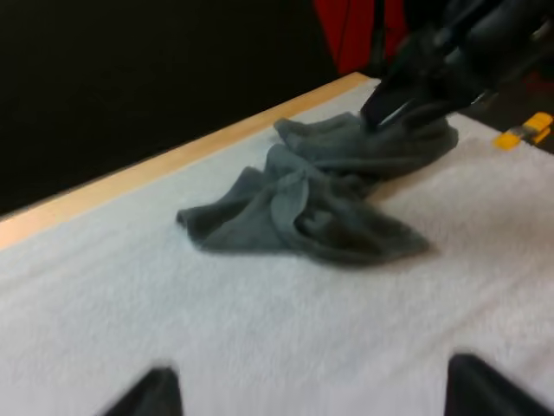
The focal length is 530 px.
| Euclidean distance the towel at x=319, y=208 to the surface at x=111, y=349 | 27 cm |
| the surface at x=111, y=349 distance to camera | 51 cm |
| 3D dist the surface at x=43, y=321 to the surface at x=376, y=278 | 35 cm |
